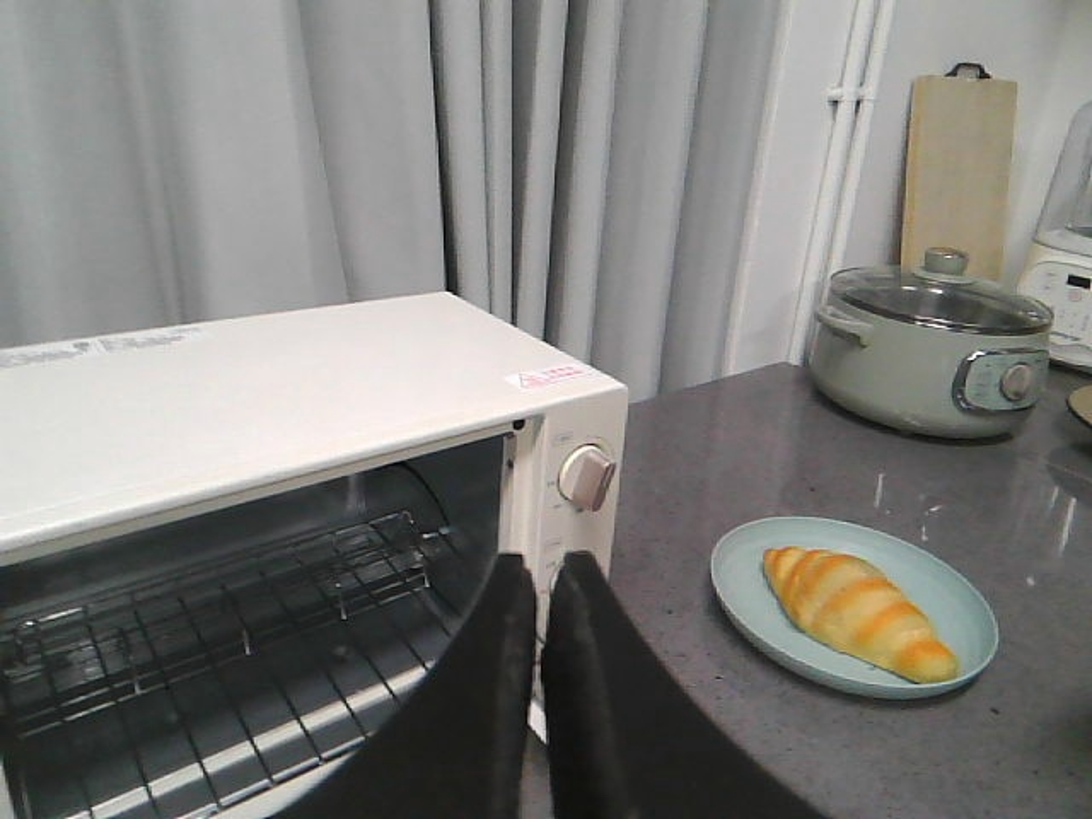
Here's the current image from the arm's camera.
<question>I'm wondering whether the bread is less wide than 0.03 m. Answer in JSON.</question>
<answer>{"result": false}</answer>
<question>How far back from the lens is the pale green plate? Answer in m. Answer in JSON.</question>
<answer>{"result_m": 0.619}</answer>
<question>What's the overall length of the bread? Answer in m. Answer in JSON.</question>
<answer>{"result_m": 0.145}</answer>
